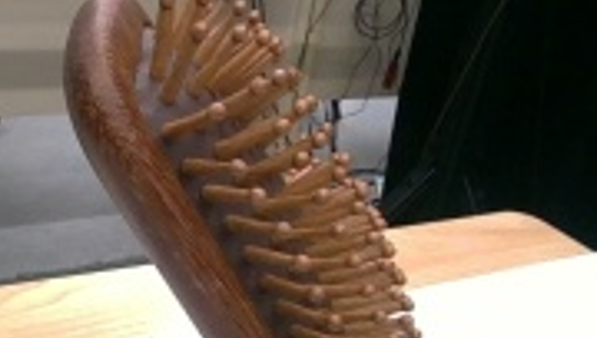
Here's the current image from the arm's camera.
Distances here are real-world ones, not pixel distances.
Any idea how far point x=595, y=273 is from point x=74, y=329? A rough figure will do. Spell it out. fourteen inches
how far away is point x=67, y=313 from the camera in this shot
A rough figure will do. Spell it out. sixteen inches
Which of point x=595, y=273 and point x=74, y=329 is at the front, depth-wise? point x=74, y=329
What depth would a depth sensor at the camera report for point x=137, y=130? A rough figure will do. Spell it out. five inches
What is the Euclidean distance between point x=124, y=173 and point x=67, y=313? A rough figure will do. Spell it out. twelve inches
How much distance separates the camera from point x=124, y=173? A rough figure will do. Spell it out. five inches
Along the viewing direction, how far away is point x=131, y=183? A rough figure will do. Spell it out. five inches
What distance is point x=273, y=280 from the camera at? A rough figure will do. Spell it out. five inches
